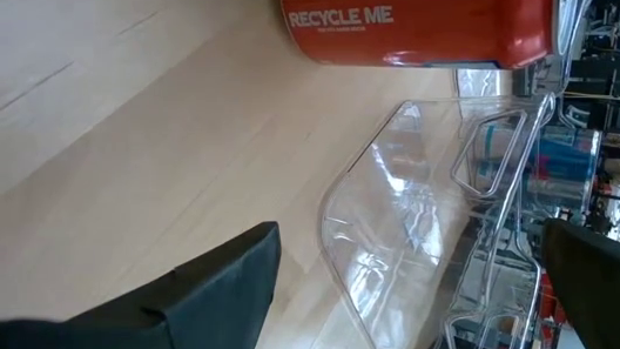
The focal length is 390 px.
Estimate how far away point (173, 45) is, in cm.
14.9
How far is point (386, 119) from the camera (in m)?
0.300
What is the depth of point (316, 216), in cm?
24.4
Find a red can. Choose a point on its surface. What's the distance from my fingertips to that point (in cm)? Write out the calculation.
Where the fingertips would meet: pixel (405, 242), depth ≈ 10.9 cm
Red can: pixel (423, 11), depth ≈ 15.5 cm
Forward = object depth - fingertip depth = 15.5 - 10.9 = 4.6 cm
Right of the fingertips ≈ 1.2 cm
Down from the fingertips ≈ -8.5 cm
Distance = sqrt(forward^2 + right^2 + down^2) = sqrt(4.6^2 + 1.2^2 + (-8.5)^2) = 9.7 cm
